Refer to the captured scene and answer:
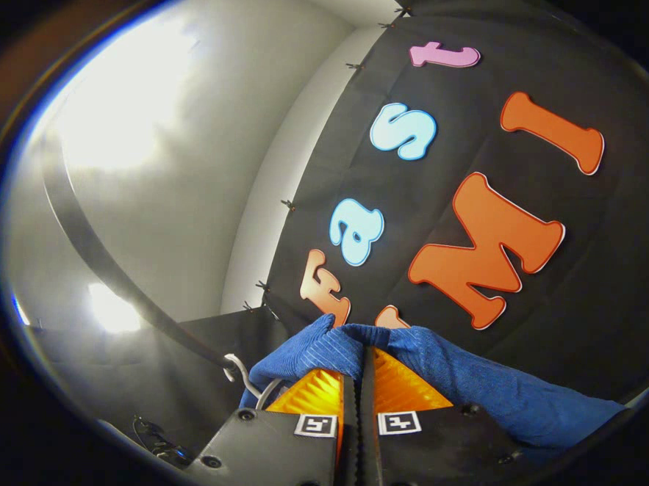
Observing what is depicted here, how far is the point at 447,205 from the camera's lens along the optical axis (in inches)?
23.46

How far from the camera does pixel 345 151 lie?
3.038ft

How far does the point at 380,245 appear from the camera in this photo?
782 mm

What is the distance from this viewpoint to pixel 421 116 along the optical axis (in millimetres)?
632

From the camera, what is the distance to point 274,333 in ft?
3.887

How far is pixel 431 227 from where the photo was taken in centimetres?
63.8

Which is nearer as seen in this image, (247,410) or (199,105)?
(247,410)

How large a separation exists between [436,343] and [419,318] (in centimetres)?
60.5

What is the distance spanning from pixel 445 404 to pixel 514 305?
1.943 ft

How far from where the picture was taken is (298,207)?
1.190m

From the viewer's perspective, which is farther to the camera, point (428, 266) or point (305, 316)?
point (305, 316)

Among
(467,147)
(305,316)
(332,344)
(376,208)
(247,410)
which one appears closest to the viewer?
(247,410)

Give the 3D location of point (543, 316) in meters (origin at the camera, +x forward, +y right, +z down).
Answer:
(0.377, 0.558, 0.220)

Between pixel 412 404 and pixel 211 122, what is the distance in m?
2.215

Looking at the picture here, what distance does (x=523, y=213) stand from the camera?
42.7 cm

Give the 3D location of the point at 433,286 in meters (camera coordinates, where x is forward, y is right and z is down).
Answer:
(0.627, 0.318, 0.147)

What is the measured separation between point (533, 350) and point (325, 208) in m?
0.993
